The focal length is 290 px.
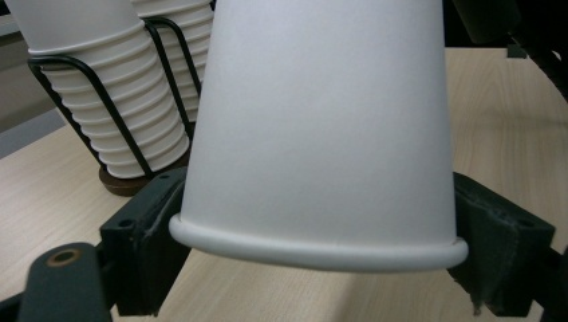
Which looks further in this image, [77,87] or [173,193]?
[77,87]

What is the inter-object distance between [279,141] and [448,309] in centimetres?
15.5

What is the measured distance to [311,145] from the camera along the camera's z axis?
59 millimetres

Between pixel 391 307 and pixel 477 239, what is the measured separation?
108 millimetres

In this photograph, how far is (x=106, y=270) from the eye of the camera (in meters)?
0.07

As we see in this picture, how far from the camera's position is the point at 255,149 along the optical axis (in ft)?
0.20

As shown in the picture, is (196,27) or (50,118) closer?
(196,27)

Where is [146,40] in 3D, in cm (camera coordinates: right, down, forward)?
(-11.5, -10.1, 24.2)

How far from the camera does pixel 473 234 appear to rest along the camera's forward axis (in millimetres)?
73

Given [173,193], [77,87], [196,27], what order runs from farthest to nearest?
1. [196,27]
2. [77,87]
3. [173,193]

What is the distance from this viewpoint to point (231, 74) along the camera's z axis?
0.07m

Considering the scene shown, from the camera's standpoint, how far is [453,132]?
0.905ft

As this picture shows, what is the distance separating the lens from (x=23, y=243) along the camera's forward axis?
0.812 feet

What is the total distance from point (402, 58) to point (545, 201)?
21.1 cm

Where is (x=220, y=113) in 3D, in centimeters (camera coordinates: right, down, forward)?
(-1.5, -1.1, 6.7)

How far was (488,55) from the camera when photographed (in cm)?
38.9

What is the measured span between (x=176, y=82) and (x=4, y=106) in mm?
1491
